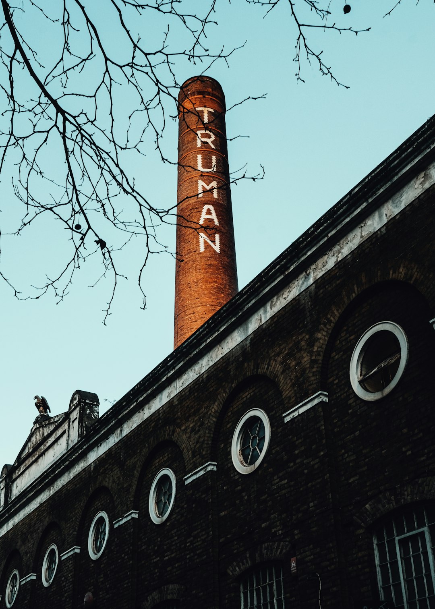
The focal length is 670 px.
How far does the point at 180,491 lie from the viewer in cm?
1284

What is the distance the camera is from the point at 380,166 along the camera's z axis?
32.5ft

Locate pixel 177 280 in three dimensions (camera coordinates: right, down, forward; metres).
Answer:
(-1.30, -0.80, 22.00)

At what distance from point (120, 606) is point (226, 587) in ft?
12.3

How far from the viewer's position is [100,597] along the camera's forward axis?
14.5 m

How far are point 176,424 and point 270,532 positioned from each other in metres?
3.85

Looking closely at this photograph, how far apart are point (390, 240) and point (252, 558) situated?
525 centimetres

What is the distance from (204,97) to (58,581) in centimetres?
1721

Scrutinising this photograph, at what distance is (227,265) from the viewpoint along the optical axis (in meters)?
22.0

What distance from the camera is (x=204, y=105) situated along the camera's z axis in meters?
25.0

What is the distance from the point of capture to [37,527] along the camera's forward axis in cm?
1858

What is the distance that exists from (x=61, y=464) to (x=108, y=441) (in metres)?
2.66

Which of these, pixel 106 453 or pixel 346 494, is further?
pixel 106 453

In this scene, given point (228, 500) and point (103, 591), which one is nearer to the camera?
point (228, 500)

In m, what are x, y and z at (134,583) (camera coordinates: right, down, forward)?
(-1.66, 5.57, 13.48)

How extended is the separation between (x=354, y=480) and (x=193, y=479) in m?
4.13

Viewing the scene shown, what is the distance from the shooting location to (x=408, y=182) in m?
9.58

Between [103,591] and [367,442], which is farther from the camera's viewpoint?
[103,591]

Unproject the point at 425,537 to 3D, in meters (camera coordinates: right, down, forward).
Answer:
(2.45, 2.74, 7.92)

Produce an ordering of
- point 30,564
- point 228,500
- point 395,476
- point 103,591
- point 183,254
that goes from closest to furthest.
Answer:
point 395,476
point 228,500
point 103,591
point 30,564
point 183,254

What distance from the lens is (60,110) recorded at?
199 inches

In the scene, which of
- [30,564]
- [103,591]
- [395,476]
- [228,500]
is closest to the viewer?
[395,476]

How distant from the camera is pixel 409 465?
832 centimetres
